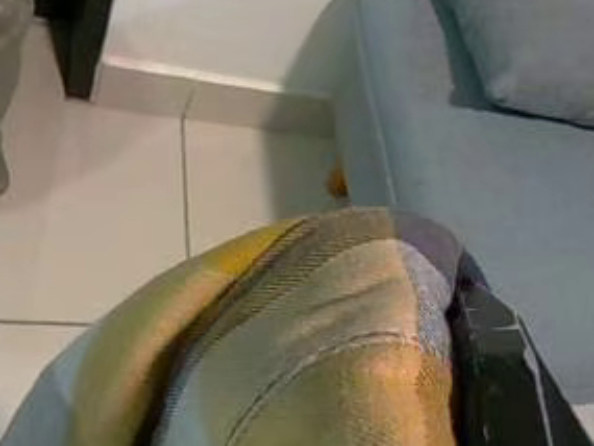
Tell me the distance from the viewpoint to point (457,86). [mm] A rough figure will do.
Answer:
977 mm
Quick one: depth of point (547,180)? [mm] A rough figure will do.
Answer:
944 mm
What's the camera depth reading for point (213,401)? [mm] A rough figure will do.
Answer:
81 mm
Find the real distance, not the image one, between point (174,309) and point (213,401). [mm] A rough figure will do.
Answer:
15 mm
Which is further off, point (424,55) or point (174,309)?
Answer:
Point (424,55)
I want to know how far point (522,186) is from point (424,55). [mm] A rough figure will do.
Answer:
199 mm
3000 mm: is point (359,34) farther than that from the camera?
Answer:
No
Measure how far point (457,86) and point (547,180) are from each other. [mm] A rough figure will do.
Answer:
152 mm
